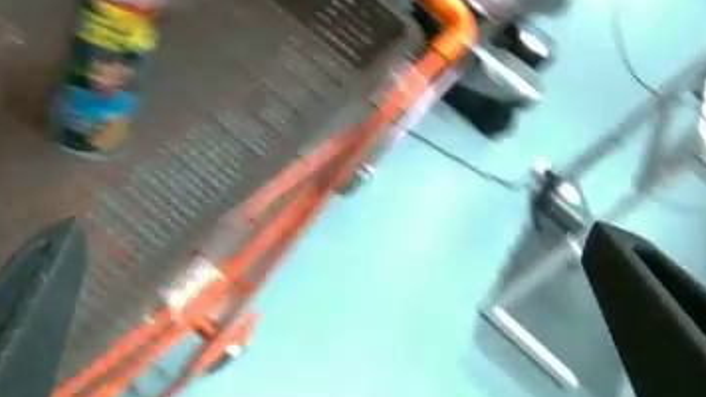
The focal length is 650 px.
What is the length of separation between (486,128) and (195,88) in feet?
5.753

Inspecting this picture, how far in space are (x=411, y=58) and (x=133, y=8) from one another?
1.266 ft

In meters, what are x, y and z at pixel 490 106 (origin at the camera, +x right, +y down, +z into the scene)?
(0.441, -0.298, 2.241)

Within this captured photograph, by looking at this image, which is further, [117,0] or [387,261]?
[387,261]

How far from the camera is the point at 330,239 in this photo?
162.0cm

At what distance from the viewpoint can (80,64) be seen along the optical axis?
46.3cm

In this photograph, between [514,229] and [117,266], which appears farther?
[514,229]

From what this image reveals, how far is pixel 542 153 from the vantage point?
7.802ft

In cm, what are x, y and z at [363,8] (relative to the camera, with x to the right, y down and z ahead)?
(0.9, -20.6, 74.7)

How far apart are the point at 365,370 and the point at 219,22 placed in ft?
3.092

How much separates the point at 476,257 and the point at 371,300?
43.0cm

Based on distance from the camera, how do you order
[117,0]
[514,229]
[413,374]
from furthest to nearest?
1. [514,229]
2. [413,374]
3. [117,0]

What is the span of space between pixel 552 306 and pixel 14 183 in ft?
5.392

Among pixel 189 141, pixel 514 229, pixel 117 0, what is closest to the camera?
pixel 117 0

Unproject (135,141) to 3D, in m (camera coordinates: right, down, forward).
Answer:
(-0.188, -0.049, 0.561)

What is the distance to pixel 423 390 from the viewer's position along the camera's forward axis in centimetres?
149.8

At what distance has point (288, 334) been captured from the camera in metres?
1.397

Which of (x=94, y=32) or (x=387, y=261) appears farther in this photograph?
(x=387, y=261)

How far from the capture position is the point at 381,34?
75.7cm

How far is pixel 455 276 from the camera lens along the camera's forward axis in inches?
70.08

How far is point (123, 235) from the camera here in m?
0.503

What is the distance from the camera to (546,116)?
253.2 centimetres

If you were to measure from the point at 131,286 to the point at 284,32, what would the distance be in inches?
15.58
